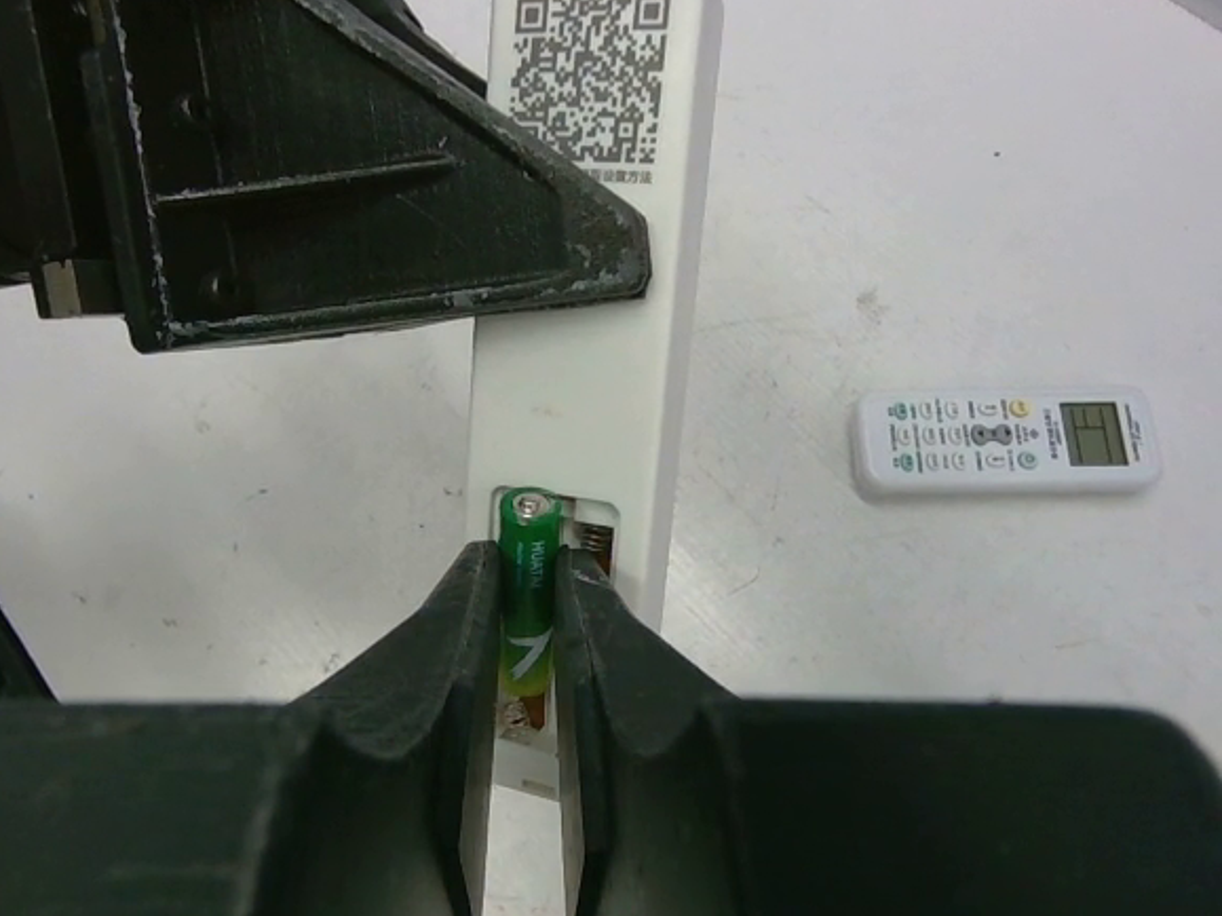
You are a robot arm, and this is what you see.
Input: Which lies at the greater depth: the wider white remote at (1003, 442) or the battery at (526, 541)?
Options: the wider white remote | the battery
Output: the wider white remote
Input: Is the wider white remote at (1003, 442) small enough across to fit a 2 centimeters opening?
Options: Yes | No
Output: No
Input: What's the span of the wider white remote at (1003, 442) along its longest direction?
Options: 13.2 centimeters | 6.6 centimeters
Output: 13.2 centimeters
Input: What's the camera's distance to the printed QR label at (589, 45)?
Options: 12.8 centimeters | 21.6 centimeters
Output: 12.8 centimeters
